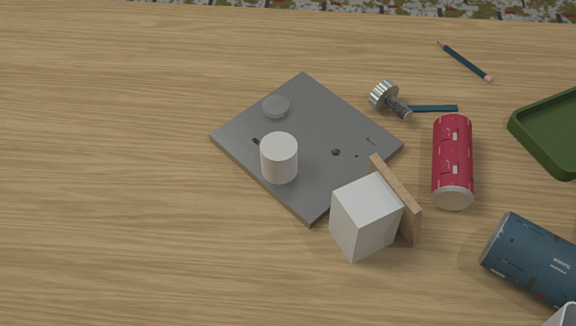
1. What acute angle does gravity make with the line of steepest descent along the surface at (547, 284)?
26°
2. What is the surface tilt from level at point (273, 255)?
0°
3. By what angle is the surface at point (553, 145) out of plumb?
90°
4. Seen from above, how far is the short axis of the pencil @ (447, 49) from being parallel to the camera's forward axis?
54°
